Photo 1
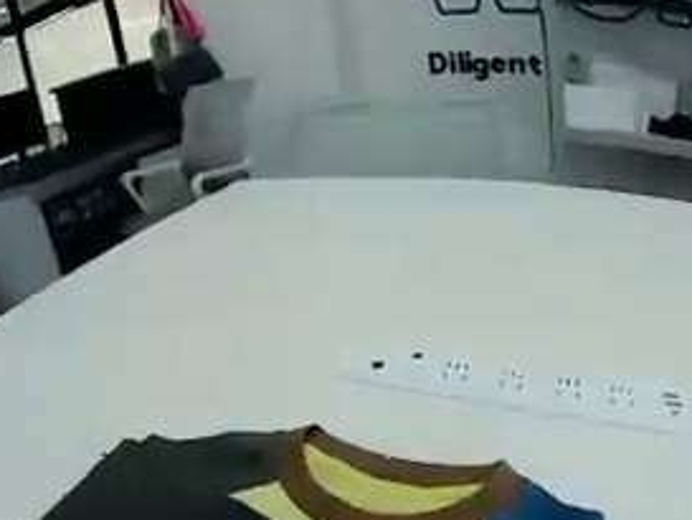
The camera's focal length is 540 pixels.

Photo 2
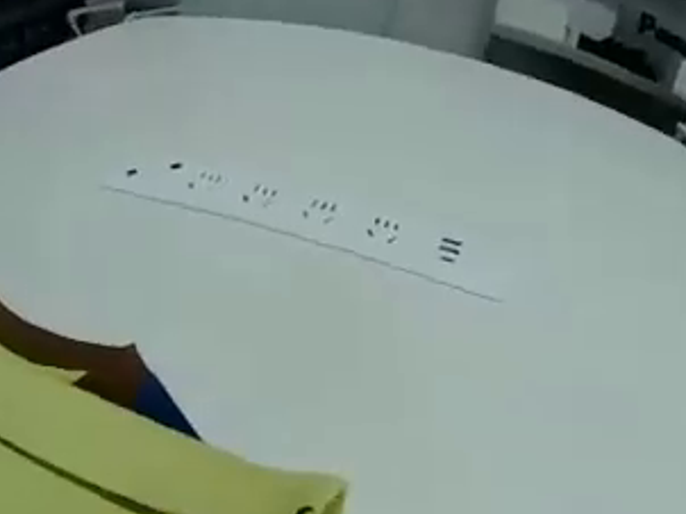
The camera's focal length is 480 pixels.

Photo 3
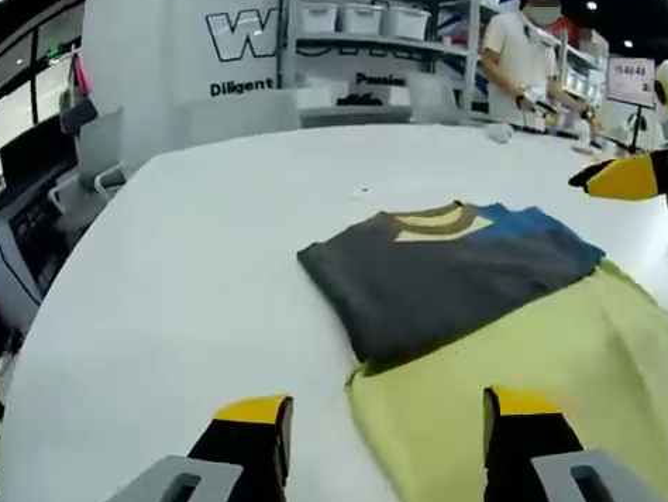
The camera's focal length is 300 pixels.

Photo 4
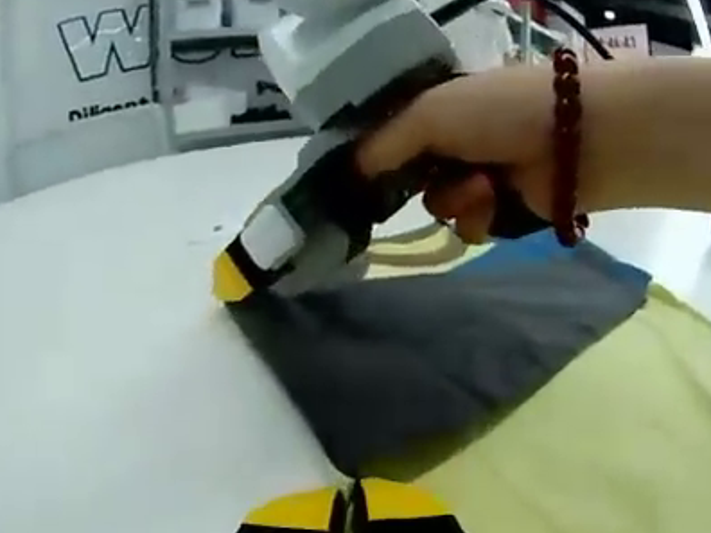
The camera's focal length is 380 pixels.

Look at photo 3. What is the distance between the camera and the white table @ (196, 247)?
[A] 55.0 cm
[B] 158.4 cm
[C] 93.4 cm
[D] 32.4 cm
D
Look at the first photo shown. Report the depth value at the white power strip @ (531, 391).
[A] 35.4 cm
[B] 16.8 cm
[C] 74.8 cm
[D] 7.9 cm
A
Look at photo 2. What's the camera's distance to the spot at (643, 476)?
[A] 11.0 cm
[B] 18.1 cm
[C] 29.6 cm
B
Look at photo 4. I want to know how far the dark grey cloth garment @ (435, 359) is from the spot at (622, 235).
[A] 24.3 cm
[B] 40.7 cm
B
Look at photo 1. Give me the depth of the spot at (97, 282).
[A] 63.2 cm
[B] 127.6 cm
A
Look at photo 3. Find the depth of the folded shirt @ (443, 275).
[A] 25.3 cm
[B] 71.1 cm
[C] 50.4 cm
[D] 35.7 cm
A
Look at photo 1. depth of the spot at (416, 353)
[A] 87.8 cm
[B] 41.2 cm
B
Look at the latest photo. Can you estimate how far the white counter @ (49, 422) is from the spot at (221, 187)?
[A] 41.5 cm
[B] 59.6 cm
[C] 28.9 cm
A
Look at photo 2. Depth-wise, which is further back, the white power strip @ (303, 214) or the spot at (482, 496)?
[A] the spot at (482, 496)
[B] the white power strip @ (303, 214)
B
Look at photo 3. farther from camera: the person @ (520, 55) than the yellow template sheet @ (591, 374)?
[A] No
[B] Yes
B
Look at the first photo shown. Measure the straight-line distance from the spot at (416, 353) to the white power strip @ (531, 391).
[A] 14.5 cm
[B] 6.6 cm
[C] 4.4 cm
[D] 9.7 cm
D
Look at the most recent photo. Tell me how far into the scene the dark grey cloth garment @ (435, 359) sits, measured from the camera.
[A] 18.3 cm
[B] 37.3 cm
A
